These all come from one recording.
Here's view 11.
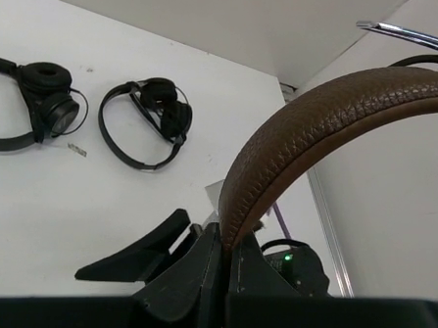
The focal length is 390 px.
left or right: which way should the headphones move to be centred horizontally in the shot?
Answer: Right
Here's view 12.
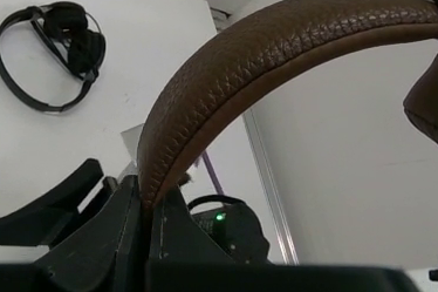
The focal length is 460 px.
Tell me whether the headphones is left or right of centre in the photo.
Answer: Left
